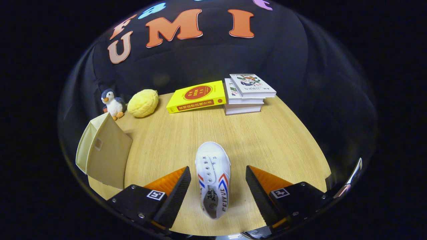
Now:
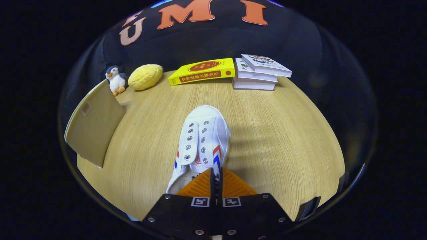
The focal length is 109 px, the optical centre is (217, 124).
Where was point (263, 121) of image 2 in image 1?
[251, 144]
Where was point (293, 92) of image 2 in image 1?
[278, 109]
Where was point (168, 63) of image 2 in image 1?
[161, 84]
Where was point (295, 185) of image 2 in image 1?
hidden
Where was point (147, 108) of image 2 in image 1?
[153, 137]
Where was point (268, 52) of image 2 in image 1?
[255, 67]
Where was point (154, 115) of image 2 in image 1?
[162, 144]
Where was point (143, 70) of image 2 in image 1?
[141, 98]
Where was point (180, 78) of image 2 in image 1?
[177, 107]
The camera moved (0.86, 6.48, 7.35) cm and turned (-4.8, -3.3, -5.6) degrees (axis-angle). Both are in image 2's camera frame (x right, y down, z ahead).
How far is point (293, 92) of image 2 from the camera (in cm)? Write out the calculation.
Match in image 1: (278, 109)
Lens distortion: too large to triangulate
Estimated depth ≈ 35.3 cm
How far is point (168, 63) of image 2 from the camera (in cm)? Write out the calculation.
Match in image 1: (161, 84)
Lens distortion: too large to triangulate
Estimated depth ≈ 56.1 cm
